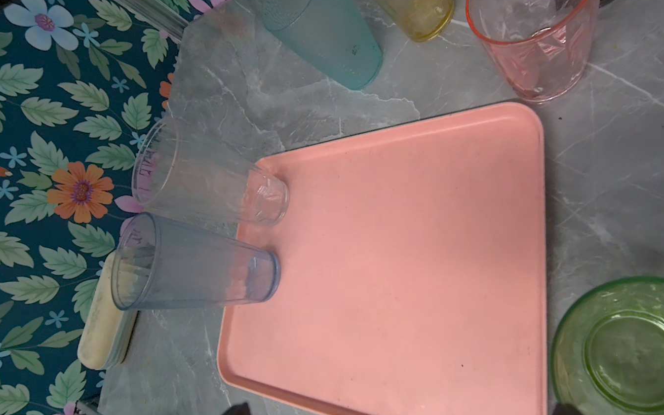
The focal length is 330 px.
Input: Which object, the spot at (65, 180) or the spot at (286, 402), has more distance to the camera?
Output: the spot at (65, 180)
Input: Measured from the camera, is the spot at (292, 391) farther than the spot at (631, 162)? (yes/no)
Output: yes
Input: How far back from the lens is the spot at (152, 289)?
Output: 31.3 cm
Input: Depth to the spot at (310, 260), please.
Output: 39.1 cm
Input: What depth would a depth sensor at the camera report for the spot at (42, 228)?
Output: 67.7 cm
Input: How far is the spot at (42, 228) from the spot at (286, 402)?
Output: 57.5 cm
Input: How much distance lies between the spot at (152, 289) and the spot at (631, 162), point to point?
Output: 39.3 cm
